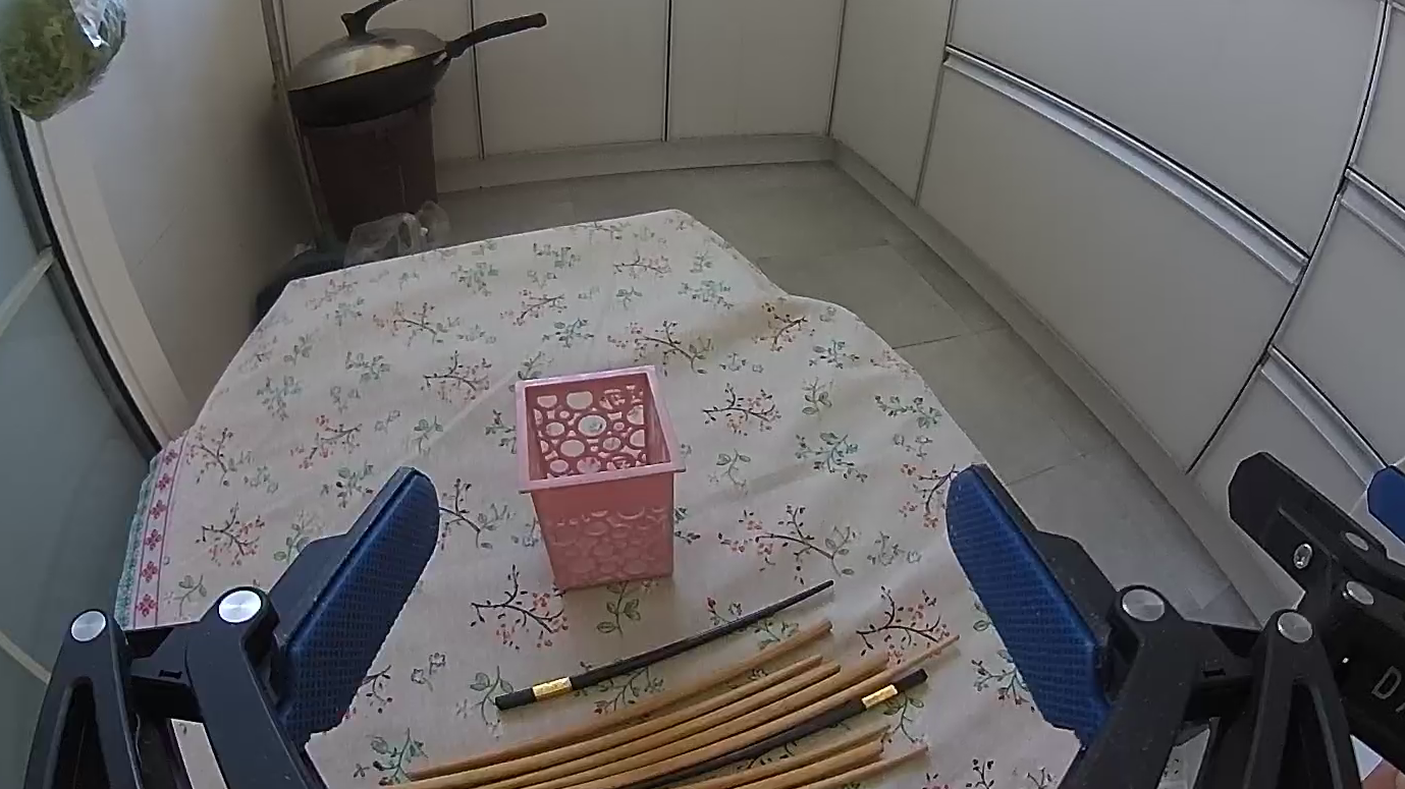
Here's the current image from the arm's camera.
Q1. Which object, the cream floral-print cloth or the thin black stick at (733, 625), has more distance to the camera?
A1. The cream floral-print cloth.

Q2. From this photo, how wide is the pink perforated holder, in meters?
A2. Approximately 0.07 m.

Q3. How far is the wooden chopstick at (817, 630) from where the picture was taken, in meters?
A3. Approximately 0.31 m.

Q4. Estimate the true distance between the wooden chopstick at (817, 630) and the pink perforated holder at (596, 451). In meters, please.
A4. Approximately 0.16 m.

